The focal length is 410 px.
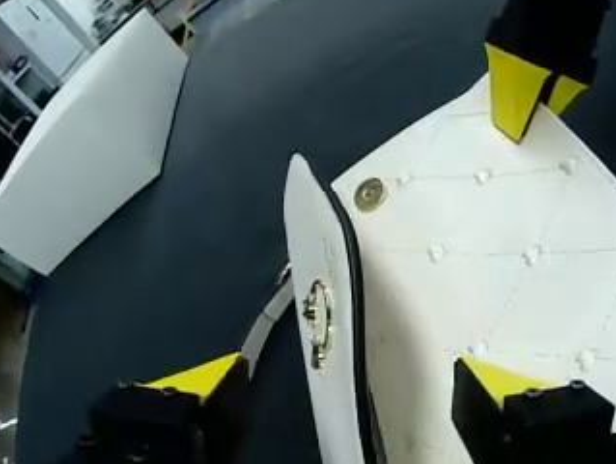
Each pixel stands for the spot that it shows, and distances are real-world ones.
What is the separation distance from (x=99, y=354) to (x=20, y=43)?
5.09 meters

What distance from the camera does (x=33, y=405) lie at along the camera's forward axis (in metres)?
0.41

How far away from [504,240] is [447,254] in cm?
2.5

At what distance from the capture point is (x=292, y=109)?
0.40 m

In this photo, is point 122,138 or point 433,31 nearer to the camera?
point 433,31

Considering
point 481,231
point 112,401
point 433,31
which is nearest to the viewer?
point 112,401

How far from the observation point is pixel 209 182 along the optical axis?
1.349 ft

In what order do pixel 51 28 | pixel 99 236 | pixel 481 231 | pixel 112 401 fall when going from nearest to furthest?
1. pixel 112 401
2. pixel 481 231
3. pixel 99 236
4. pixel 51 28

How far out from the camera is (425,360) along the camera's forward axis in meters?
0.15

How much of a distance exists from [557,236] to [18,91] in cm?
468.0

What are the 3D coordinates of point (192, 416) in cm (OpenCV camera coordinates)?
(-2.5, 3.9, 7.8)

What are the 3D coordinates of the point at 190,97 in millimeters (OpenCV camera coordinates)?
(-190, -210, 606)

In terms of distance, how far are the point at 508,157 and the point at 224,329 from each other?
0.22m

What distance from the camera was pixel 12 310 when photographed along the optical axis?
3145mm

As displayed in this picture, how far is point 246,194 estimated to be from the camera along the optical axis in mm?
360

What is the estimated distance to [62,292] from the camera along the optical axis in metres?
0.50

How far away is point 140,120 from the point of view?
1.642 feet

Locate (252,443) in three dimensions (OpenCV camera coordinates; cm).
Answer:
(-3.6, 12.6, 22.0)

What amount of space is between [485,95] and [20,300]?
4.21 metres

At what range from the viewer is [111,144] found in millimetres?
450

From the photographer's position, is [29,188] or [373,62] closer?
[373,62]

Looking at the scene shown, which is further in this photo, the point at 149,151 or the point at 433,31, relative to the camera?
the point at 149,151

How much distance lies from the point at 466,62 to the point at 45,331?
601mm
